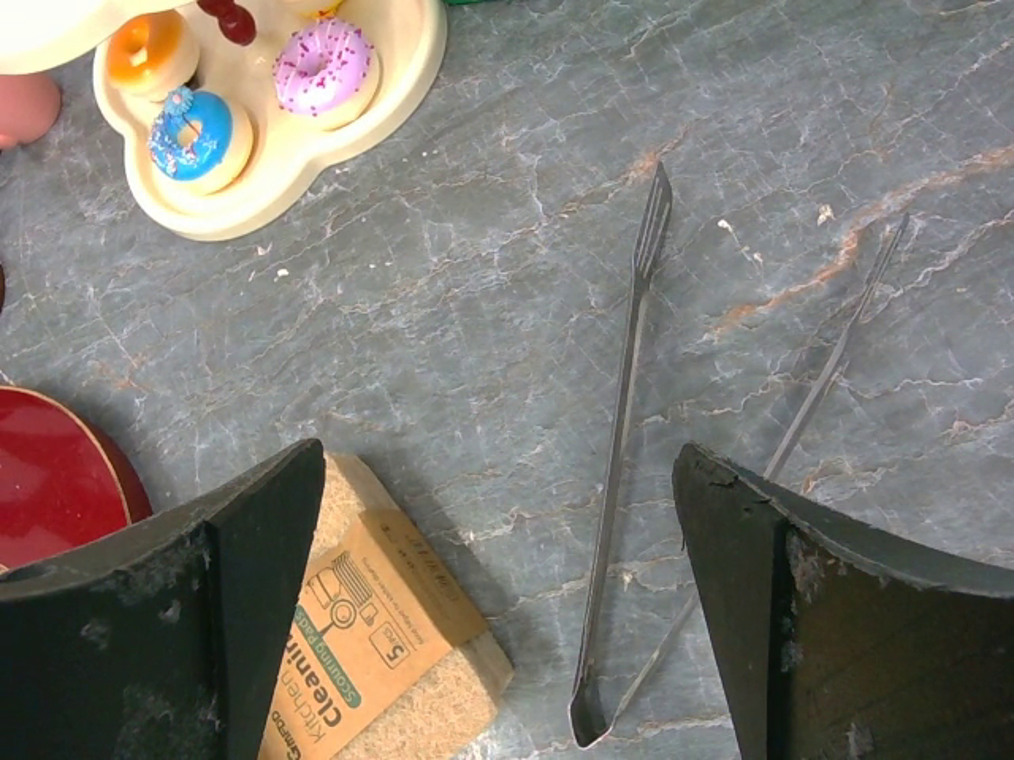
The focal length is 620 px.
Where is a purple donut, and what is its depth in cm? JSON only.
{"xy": [322, 67], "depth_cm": 38.1}
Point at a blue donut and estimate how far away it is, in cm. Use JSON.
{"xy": [202, 111], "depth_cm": 39.8}
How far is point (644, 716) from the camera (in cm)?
28.5
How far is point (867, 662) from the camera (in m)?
0.073
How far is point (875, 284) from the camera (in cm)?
29.6
